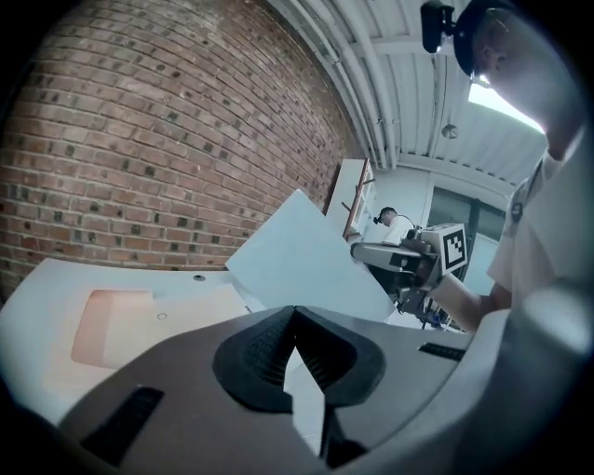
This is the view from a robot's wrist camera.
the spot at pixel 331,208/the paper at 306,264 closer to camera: the paper at 306,264
